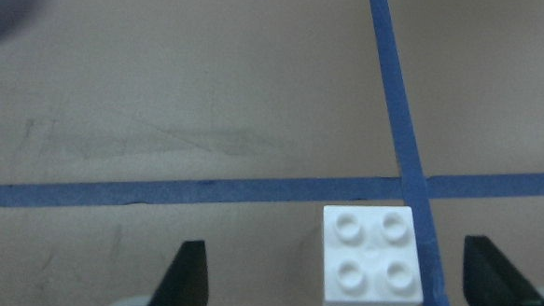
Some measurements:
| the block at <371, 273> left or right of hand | right |
